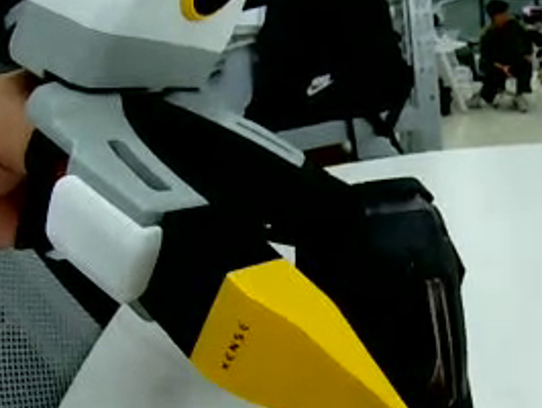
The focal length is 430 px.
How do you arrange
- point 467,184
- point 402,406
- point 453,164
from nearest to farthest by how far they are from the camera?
point 402,406, point 467,184, point 453,164

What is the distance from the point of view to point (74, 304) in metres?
0.295

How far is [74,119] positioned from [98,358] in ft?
0.674

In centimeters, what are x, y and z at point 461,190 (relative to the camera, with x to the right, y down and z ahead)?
(16.9, -1.5, 36.1)

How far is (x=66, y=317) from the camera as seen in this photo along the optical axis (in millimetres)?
285

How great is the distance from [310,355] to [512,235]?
0.796ft

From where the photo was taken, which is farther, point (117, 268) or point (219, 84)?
point (219, 84)

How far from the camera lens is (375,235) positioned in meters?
0.131

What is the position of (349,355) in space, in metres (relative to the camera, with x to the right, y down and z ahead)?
(0.015, 0.031, 0.083)

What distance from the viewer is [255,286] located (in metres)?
0.086

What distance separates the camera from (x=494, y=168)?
40.0 cm

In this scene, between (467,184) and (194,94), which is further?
(467,184)

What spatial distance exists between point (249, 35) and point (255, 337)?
1.250m

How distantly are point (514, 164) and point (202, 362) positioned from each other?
417 mm

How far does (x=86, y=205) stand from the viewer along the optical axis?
9.2cm

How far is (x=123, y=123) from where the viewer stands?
12.0 centimetres

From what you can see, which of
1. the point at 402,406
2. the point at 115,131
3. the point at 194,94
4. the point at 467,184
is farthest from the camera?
the point at 467,184

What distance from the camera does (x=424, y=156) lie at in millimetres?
489

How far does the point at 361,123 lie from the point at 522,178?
720 mm

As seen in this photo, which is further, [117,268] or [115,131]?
[115,131]

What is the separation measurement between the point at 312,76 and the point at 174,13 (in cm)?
95.1

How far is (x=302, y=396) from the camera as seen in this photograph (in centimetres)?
8.3

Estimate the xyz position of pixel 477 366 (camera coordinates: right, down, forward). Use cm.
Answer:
(9.1, 7.3, 16.7)
